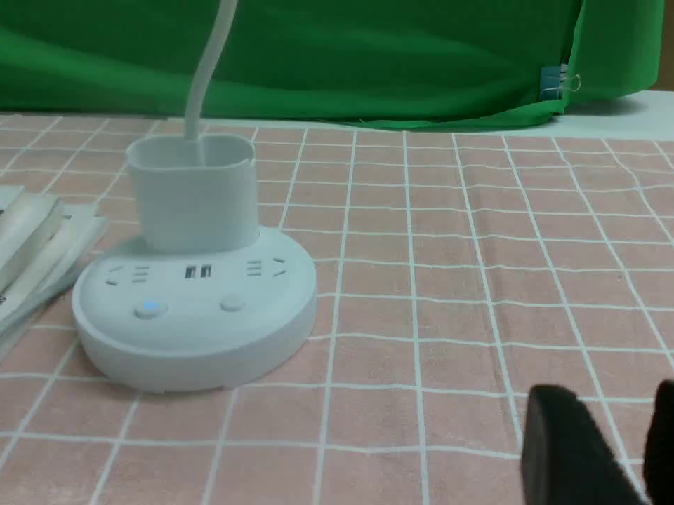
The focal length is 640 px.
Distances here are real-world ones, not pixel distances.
- distance point column 613, row 133 to point column 149, row 360: 507 mm
- sensor-to-point column 44, row 266 distance: 415 mm
- point column 613, row 133 rearward offset from point column 149, row 360: 304 mm
- point column 44, row 266 to point column 168, row 403 dist: 151 mm
- estimated depth of point column 133, row 114: 639 mm
- camera depth of point column 20, row 429: 311 mm
